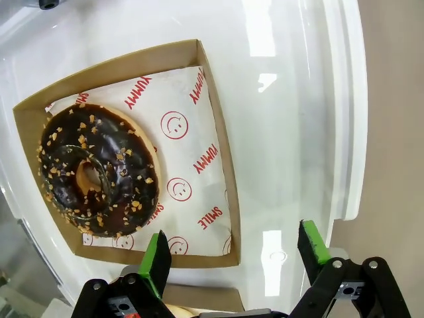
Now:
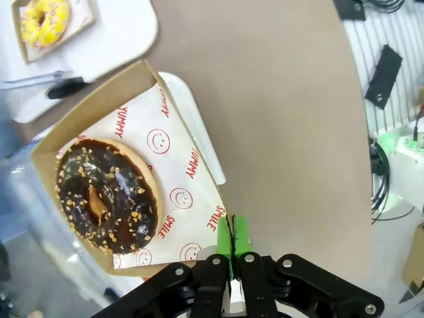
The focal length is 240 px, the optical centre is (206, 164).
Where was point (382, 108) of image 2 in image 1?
out of view
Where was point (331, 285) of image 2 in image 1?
on the gripper
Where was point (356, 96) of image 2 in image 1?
out of view
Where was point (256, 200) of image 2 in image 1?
[385, 247]
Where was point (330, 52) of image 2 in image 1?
out of view
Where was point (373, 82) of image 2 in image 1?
out of view
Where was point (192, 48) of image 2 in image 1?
out of view
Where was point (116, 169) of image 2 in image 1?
moved
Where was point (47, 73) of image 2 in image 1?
out of view
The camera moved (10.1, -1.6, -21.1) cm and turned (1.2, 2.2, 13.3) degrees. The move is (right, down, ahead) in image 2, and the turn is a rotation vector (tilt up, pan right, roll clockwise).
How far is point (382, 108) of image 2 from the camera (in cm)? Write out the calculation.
Same point in image 1: out of view, so can't triangulate
Depth by eye: about 46.3 cm
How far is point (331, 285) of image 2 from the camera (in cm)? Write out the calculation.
Same point in image 1: it moves with the camera, so can't triangulate
Depth by eye: about 7.9 cm
